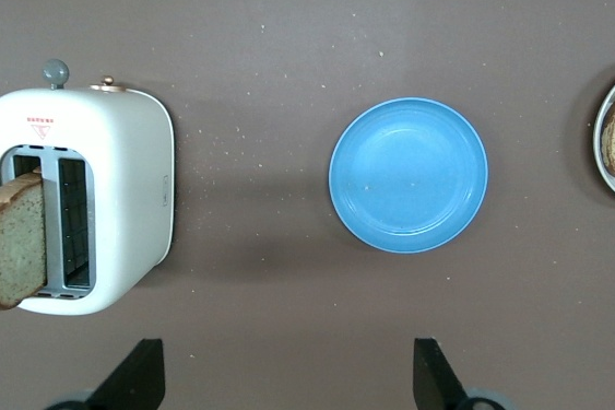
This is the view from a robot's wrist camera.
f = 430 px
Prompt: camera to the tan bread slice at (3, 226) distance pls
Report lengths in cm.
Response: 34.6 cm

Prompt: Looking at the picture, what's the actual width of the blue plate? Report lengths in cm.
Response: 20.0 cm

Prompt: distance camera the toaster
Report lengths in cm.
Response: 38.5 cm

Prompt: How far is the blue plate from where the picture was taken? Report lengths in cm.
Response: 54.4 cm

